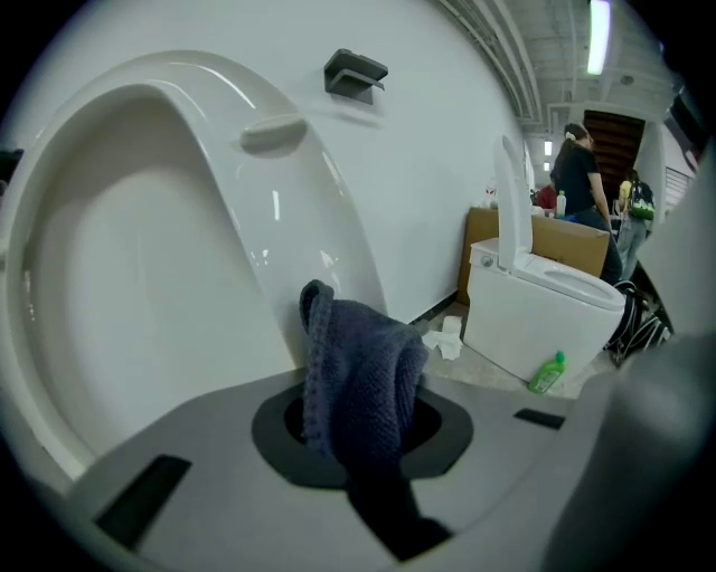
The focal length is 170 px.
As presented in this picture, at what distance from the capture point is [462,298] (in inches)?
41.58

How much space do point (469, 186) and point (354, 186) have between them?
0.855 meters

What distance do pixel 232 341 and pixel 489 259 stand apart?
0.887m

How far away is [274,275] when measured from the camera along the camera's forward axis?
0.400 metres

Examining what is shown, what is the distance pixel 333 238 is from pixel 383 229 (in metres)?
0.194

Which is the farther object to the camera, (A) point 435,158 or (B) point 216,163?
(A) point 435,158

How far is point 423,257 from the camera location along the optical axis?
2.452 ft

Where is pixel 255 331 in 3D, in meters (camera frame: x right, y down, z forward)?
(-0.270, 0.133, 0.402)

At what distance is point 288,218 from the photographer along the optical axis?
382 millimetres

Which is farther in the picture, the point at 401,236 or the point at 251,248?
the point at 401,236

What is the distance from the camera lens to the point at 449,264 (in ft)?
2.994

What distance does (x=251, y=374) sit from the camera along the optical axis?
415 mm

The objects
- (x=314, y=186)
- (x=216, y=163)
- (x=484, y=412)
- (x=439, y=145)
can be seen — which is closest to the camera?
(x=484, y=412)

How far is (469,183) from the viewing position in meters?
0.837

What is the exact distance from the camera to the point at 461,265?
1012 mm

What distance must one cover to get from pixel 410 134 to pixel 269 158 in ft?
1.748

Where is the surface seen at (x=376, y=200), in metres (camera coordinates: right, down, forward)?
(0.065, -0.266, 0.519)

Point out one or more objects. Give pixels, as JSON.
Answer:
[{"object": "raised seat", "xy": [169, 247]}, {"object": "cloth", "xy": [364, 359]}]
